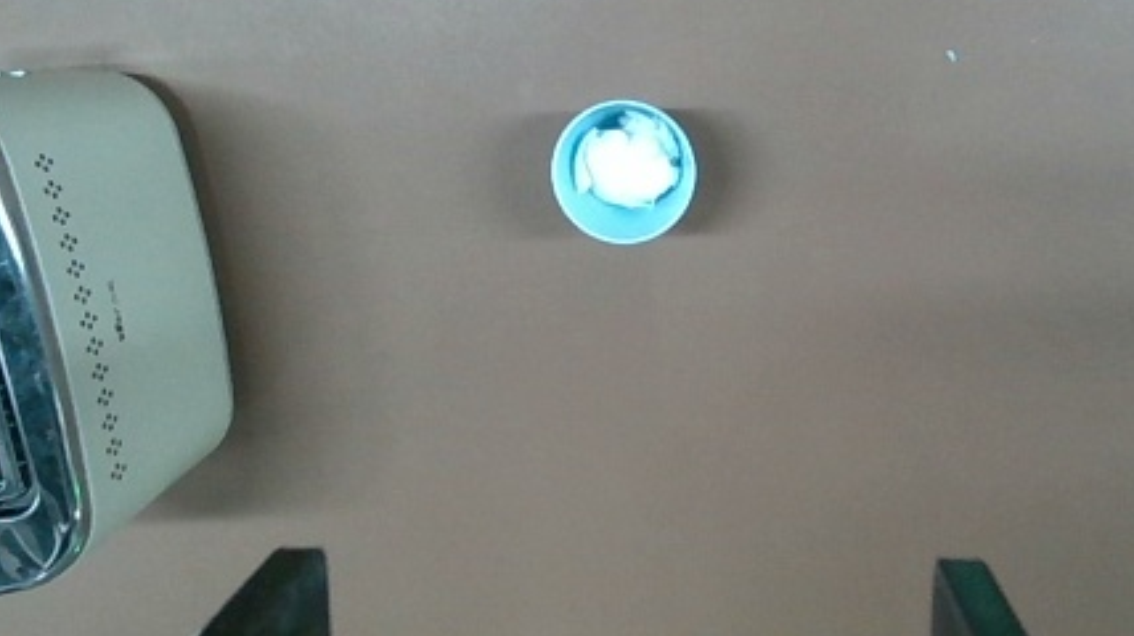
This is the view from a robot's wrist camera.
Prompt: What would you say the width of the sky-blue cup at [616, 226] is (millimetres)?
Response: 81mm

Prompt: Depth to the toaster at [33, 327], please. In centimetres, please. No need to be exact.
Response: 47cm

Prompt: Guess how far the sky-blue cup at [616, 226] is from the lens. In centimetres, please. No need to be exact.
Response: 58cm

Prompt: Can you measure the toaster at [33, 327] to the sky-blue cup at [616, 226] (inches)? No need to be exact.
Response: 11in

